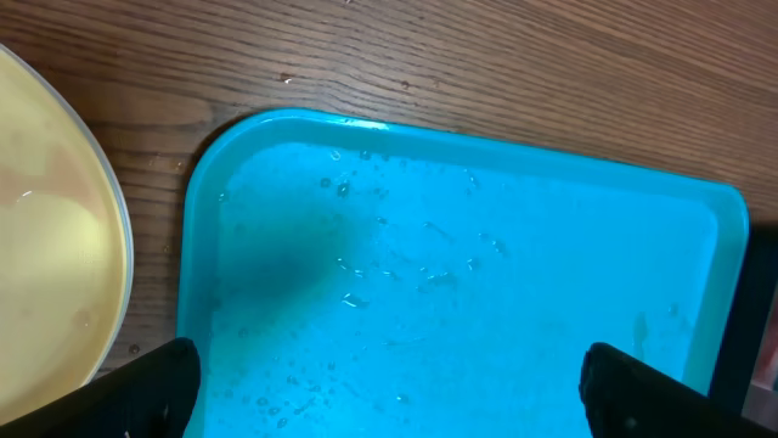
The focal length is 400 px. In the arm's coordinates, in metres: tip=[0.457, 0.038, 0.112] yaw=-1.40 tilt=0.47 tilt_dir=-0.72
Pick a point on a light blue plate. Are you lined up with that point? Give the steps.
Light blue plate: at (417, 260)
Where the gripper would land: (305, 248)
Error right in the picture ≈ 0.064 m
Error up in the picture ≈ -0.013 m
Picture right, in the arm's axes = (cos(yaw), sin(yaw)) = (cos(-1.40), sin(-1.40)) = (0.170, -0.985)
Picture up, in the arm's axes = (-sin(yaw), cos(yaw)) = (0.985, 0.170)
Move = error right × picture right + error up × picture up = 0.064 × (0.170, -0.985) + (-0.013) × (0.985, 0.170) = (-0.002, -0.065) m
Goal = tip + move = (0.457, 0.038) + (-0.002, -0.065) = (0.455, -0.027) m
Length of the move = √((-0.002)² + (-0.065)²) = 0.065 m
Lined up (within 0.02 m)? 0.065 ≥ 0.02, so no
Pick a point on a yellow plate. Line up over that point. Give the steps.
Yellow plate: at (66, 239)
Where the gripper would land: (305, 248)
Error right in the picture ≈ -0.098 m
Error up in the picture ≈ 0.013 m
Picture right, in the arm's axes = (cos(yaw), sin(yaw)) = (cos(-1.40), sin(-1.40)) = (0.170, -0.985)
Picture up, in the arm's axes = (-sin(yaw), cos(yaw)) = (0.985, 0.170)
Move = error right × picture right + error up × picture up = -0.098 × (0.170, -0.985) + 0.013 × (0.985, 0.170) = (-0.004, 0.099) m
Goal = tip + move = (0.457, 0.038) + (-0.004, 0.099) = (0.453, 0.137) m
Length of the move = √((-0.004)² + 0.099²) = 0.099 m
Lined up to begin with (within 0.02 m)? 0.099 ≥ 0.02, so no
